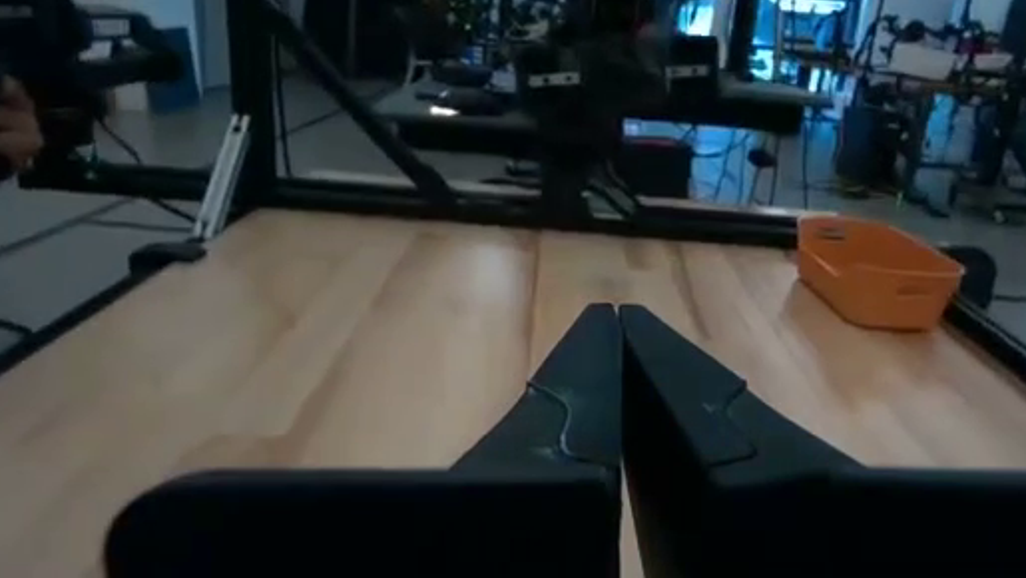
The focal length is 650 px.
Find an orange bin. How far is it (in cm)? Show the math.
Position in the image: (875, 272)
Opposite edges: (800, 243), (946, 308)
Apparent size = √((946 - 800)² + (308 - 243)²) = 160 px
True size ≈ 14.6 cm
Depth = focal length × true size / apparent size = 650 × 14.6 / 160 = 59.3 cm
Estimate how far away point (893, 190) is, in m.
4.63
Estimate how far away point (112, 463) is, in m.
0.34
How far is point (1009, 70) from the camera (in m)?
4.09
